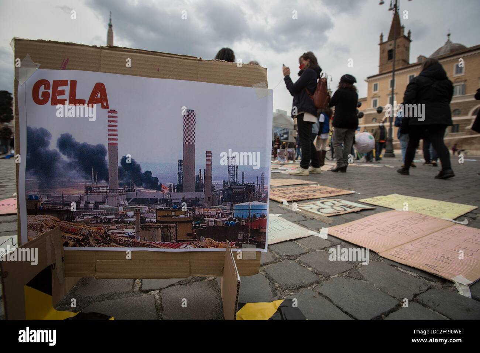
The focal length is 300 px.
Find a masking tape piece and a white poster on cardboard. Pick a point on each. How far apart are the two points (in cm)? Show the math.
Masking tape piece: at (25, 69), depth ≈ 47.4 cm
White poster on cardboard: at (142, 163), depth ≈ 50.0 cm
Offset across the image ≈ 23.0 cm
Depth offset = 50.0 - 47.4 = 2.6 cm
Distance = √(offset across the image² + depth offset²) = √(23.0² + 2.6²) = 23.1 cm
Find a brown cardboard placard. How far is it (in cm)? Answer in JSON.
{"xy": [154, 70], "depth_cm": 49.5}
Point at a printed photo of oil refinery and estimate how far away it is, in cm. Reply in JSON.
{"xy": [142, 195], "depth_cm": 50.3}
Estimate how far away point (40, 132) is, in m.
0.485
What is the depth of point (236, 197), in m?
0.527
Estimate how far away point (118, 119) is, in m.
0.494
